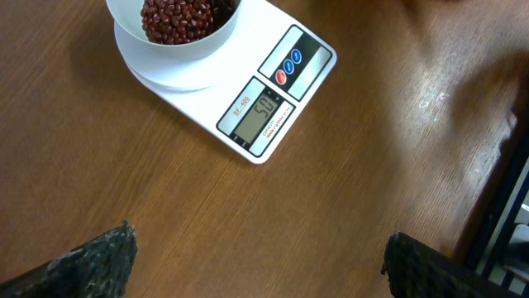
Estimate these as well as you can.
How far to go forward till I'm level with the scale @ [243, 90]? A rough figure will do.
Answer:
0.21 m from the fingertips.
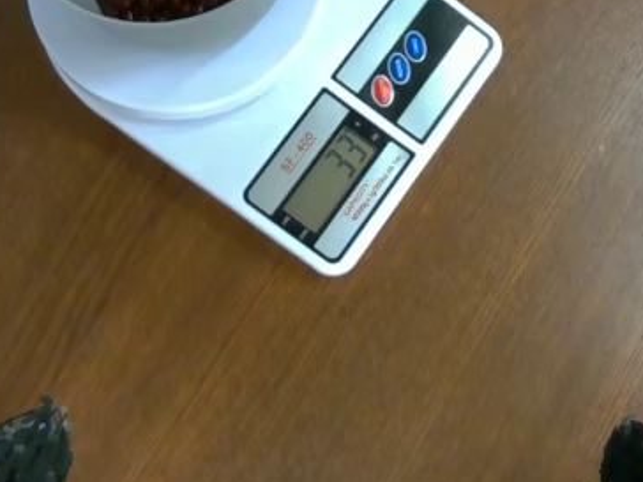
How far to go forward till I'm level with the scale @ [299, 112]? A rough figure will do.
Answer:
0.21 m from the fingertips.
